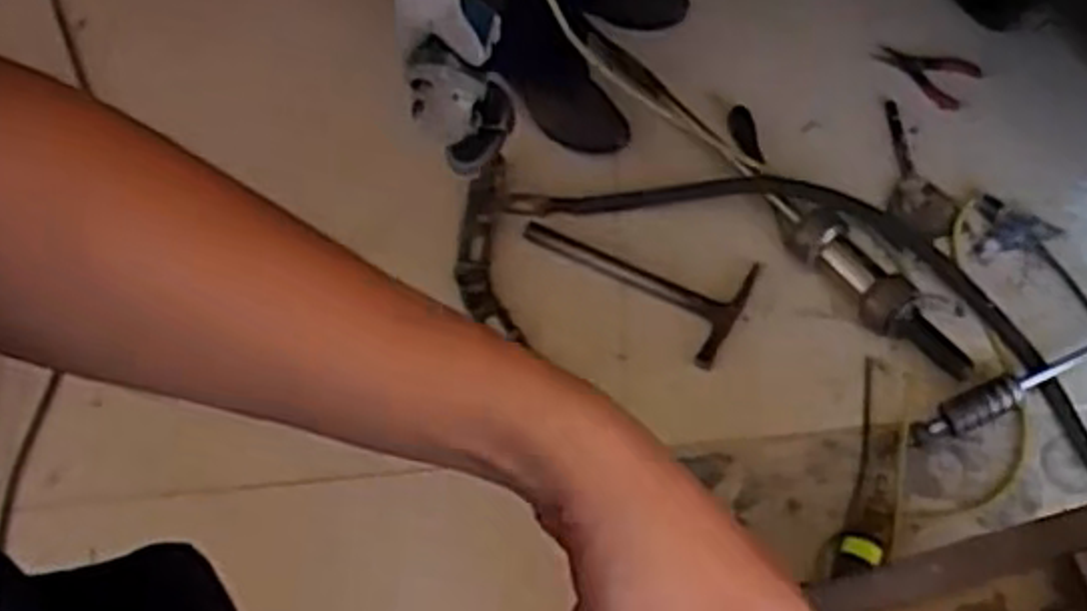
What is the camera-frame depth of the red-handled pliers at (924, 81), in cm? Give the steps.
Opposite edges: (878, 48), (961, 107)
Actual size parallel to the image plane ≈ 14.5 cm
Size in the image = √((961 - 878)² + (107 - 48)²) = 102 px
Focal length ≈ 1190 px
Depth = focal length × actual size / size in the image = 1190 × 14.5 / 102 = 169.2 cm
